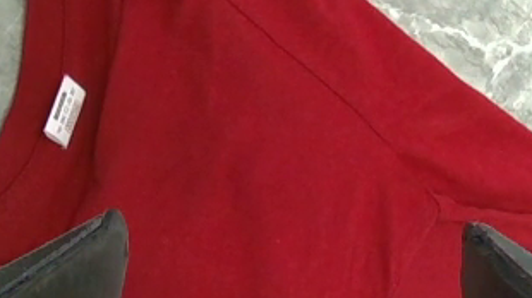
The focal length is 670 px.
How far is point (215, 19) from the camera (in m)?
0.322
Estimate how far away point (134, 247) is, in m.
0.303
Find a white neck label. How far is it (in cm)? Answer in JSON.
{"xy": [66, 110], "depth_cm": 28.3}
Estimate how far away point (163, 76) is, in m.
0.310
